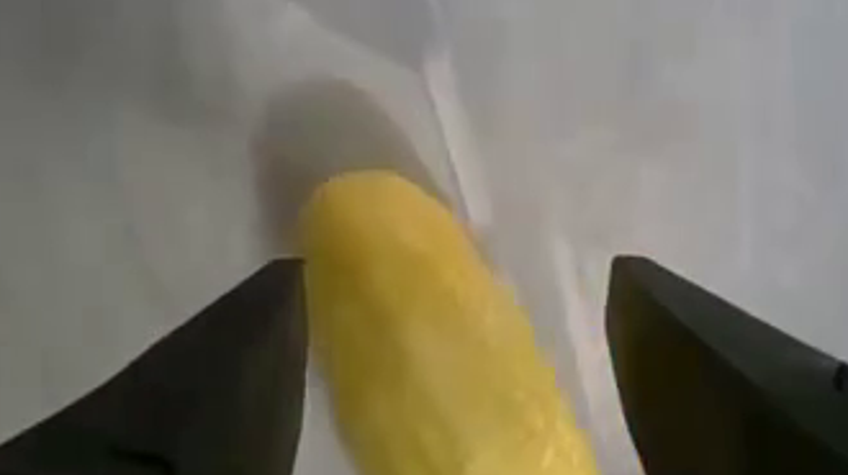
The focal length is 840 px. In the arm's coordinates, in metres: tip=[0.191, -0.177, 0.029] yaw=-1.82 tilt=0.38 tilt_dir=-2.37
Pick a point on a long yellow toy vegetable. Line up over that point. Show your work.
Long yellow toy vegetable: pixel (453, 381)
Where the gripper would land: (412, 222)
Offset right in the image ≈ 0.000 m
Offset up in the image ≈ -0.015 m
Image right, in the arm's axes = (cos(yaw), sin(yaw)) = (cos(-1.82), sin(-1.82)) = (-0.247, -0.969)
Image up, in the arm's axes = (-sin(yaw), cos(yaw)) = (0.969, -0.247)
Move = offset right * image right + offset up * image up = 0.000 * (-0.247, -0.969) + (-0.015) * (0.969, -0.247) = (-0.015, 0.004) m
Target = tip + move = (0.191, -0.177) + (-0.015, 0.004) = (0.176, -0.173) m
Length of the move = sqrt((-0.015)^2 + 0.004^2) = 0.016 m
Already lined up (within 0.02 m)? 0.016 < 0.02, so yes
